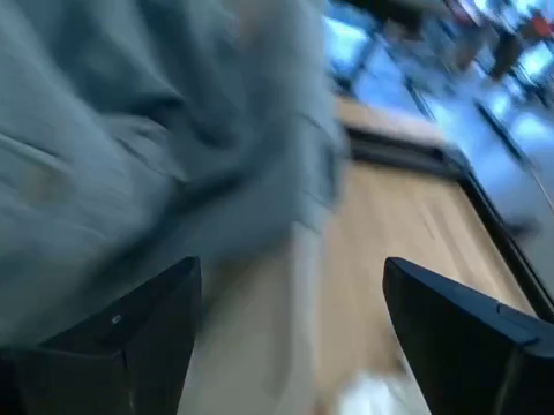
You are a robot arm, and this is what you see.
[request] What's the as-the-crow-flies distance from the spot at <522, 273> to the spot at <373, 339>?
A) 27.1 cm B) 55.7 cm
[reply] A
[request] what's the gap in depth from the spot at <349, 374> to the spot at <336, 238>
A) 16.6 cm B) 23.8 cm C) 11.6 cm
[reply] C
[request] How far into the scene is the spot at <373, 339>, counting from the camera?
A) 60.8 cm B) 38.3 cm
[reply] B
[request] Report the point-to-point distance between the spot at <545, 151> and the spot at <371, 355>.
A) 342.6 cm B) 829.7 cm C) 533.2 cm
[reply] A
